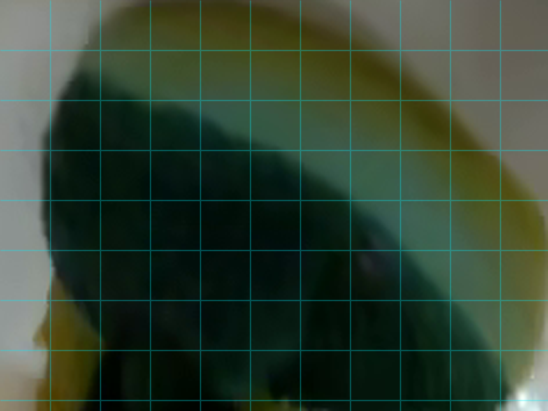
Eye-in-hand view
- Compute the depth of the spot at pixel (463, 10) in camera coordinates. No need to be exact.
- roughly 9 cm
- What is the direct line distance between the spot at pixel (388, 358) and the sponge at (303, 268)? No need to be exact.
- roughly 2 cm
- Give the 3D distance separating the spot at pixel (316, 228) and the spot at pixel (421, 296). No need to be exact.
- roughly 2 cm
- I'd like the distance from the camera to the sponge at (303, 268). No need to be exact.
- roughly 9 cm
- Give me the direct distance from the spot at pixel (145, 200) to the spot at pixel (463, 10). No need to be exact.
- roughly 5 cm
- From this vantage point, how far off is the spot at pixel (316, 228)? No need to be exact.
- roughly 9 cm
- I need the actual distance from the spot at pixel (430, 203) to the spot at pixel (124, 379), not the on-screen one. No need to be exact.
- roughly 4 cm
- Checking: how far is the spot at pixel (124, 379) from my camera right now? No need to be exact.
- roughly 8 cm
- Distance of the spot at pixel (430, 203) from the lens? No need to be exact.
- roughly 10 cm
